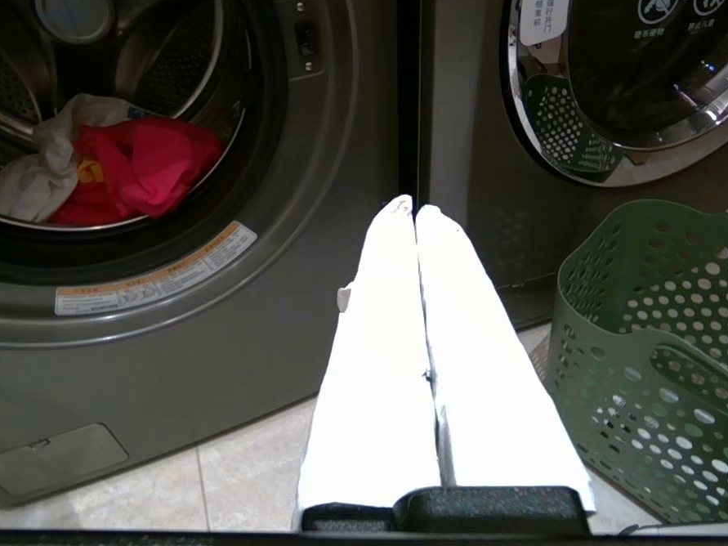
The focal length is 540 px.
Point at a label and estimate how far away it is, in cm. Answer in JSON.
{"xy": [119, 295], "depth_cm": 62.5}
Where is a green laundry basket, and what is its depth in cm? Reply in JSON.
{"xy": [721, 393], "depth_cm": 50.9}
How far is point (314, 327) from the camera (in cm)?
76.5
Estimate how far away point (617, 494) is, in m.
0.736
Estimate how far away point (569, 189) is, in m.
0.737
